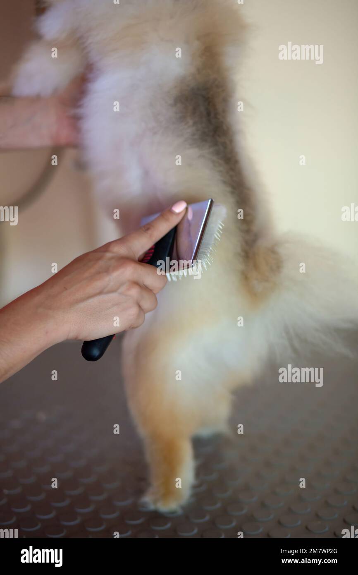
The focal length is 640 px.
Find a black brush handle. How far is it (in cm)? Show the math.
Position in the image: (156, 257)
Opposite edges: (87, 360), (175, 228)
Size in the image = sqrt((175 - 87)^2 + (360 - 228)^2) = 159 px
Real size ≈ 14.5 cm
Depth = focal length * real size / size in the image = 640 * 14.5 / 159 = 58.4 cm
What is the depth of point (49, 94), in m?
0.735
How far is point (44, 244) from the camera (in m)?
0.754
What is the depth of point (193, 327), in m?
0.656
